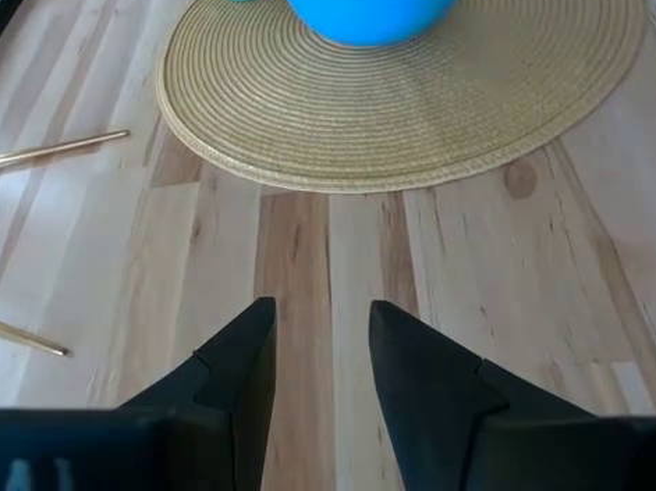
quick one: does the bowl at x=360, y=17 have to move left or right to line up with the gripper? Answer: Left
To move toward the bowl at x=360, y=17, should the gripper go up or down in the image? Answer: Up
